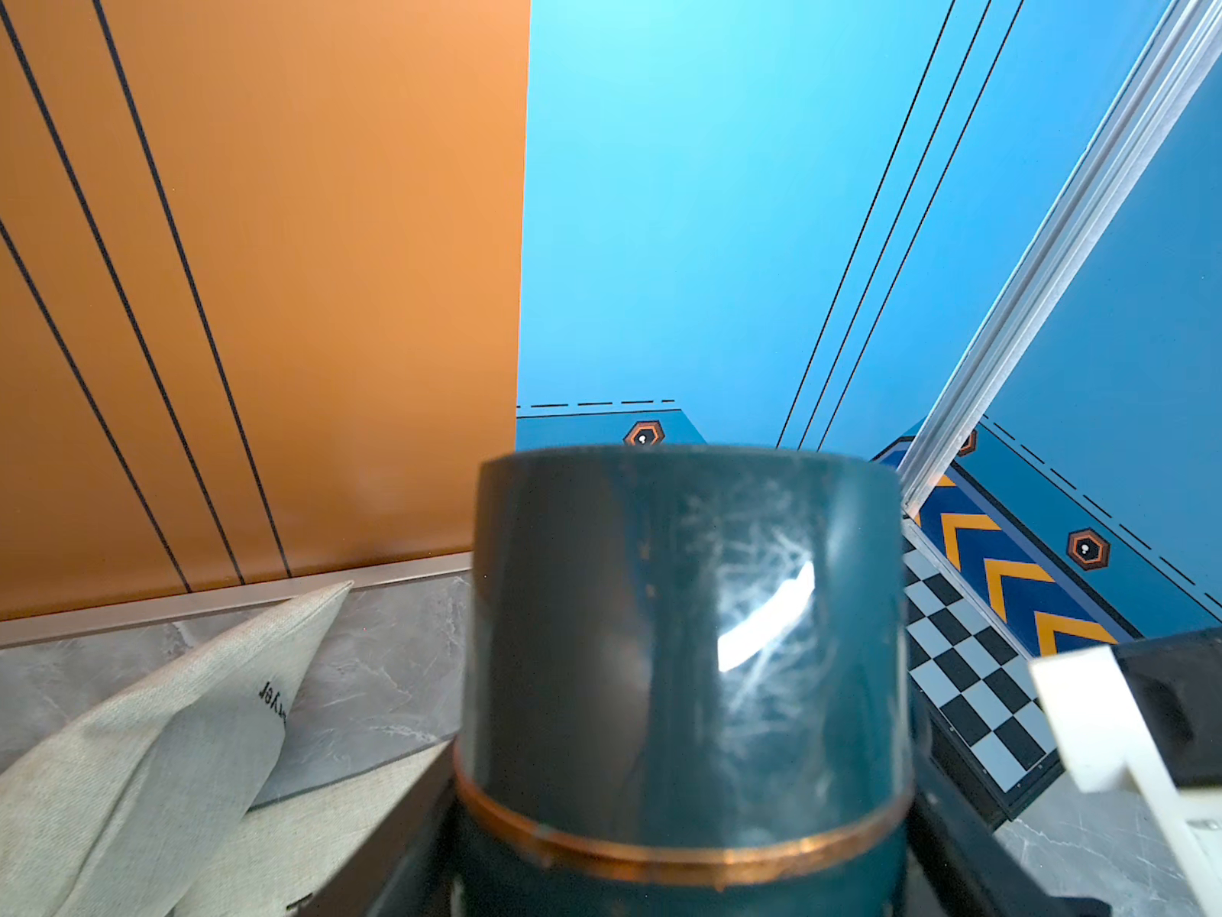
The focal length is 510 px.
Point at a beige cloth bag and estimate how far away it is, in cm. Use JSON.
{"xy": [95, 832], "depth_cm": 21.5}
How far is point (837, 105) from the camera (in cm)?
41.7
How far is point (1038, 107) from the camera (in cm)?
48.9
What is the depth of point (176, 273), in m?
0.319
